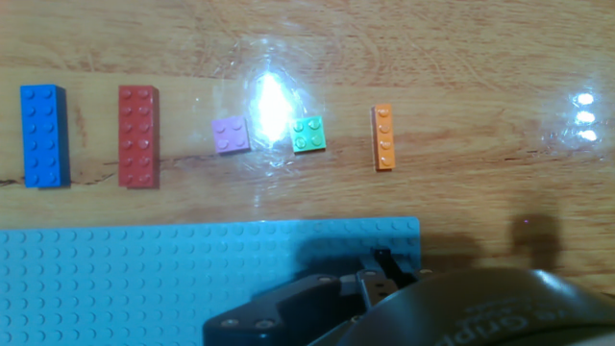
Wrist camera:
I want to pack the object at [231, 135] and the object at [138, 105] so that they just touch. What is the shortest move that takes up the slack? 3 centimetres
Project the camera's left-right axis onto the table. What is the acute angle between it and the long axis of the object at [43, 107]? 87 degrees
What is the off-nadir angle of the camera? 2 degrees
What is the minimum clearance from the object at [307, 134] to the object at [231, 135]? 2 centimetres
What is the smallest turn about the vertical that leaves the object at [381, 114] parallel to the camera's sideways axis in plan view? 87 degrees
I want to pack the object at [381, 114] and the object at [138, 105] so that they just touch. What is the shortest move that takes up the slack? 11 centimetres
